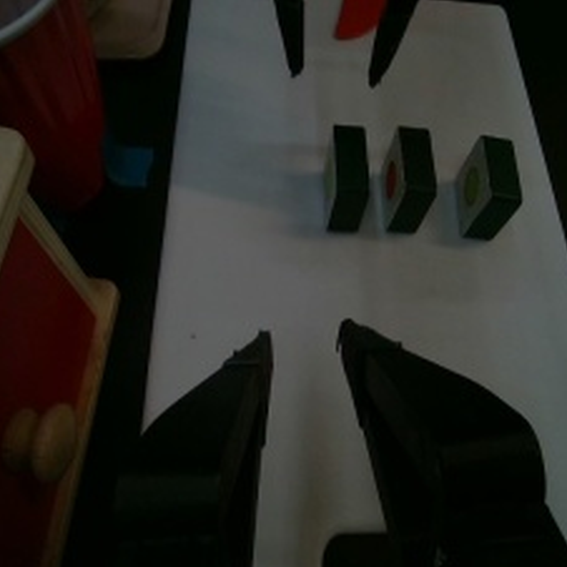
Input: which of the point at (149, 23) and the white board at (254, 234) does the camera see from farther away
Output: The point at (149, 23)
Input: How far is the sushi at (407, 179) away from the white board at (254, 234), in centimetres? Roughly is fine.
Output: ~10 cm
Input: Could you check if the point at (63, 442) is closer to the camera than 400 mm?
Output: Yes
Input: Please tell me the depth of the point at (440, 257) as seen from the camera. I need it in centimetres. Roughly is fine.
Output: ~25 cm
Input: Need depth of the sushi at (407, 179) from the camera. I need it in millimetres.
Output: ~225 mm
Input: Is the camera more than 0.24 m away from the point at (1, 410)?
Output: No
